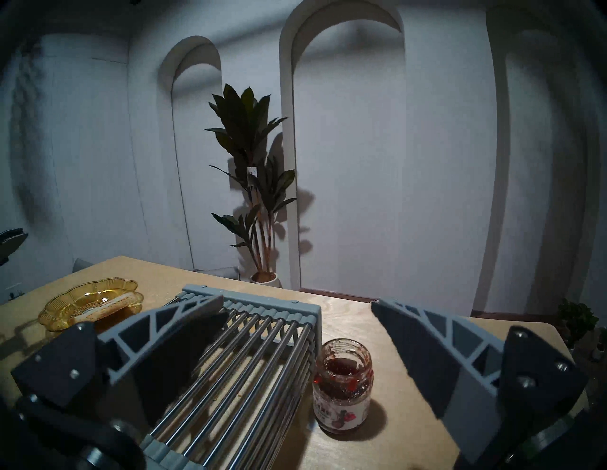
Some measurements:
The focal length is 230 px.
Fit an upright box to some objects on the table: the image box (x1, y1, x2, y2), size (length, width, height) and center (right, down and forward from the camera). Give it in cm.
glass jam jar: [313, 339, 374, 434]; [5.0, 4.9, 8.8]; [3.6, 15.4, 20.8] cm

